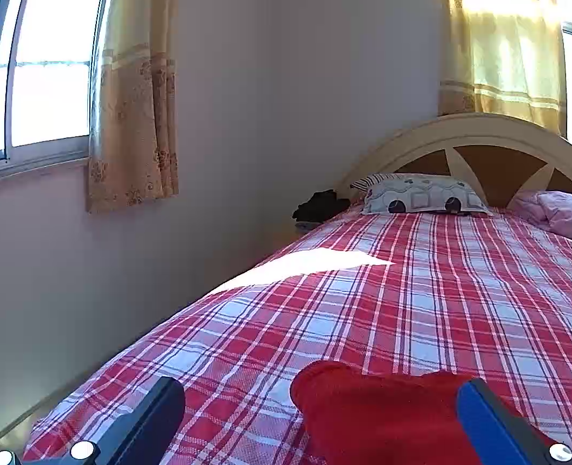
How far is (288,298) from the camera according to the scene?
0.613 m

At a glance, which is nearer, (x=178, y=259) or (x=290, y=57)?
(x=178, y=259)

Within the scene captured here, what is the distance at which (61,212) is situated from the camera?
0.984 meters

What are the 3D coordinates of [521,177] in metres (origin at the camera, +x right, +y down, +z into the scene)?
(1.301, -0.370, 1.516)

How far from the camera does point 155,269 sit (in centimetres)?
142.6

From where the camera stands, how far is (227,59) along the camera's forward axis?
171.9 cm

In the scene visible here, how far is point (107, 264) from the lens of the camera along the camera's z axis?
1.182 meters

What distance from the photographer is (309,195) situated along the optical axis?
86.59 inches

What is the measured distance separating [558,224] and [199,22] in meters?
1.983

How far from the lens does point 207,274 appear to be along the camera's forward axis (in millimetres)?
1769

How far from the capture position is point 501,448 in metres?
0.060

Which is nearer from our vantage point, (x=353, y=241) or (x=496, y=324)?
(x=496, y=324)

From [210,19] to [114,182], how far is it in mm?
1095

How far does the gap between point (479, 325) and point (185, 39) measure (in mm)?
1690

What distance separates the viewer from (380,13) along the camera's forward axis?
1716 mm

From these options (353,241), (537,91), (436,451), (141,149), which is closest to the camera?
(436,451)

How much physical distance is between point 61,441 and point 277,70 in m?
2.297

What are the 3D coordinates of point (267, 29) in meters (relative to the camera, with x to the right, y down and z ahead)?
(-0.160, -1.438, 2.017)

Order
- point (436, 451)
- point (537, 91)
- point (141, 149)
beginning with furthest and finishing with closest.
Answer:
1. point (537, 91)
2. point (141, 149)
3. point (436, 451)

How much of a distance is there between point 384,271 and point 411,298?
0.137m

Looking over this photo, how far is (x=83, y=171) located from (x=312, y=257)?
35.66 inches

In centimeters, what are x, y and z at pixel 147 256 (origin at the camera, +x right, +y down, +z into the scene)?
(-61.5, 8.9, 137.8)

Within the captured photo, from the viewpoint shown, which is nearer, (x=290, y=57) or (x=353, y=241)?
(x=353, y=241)
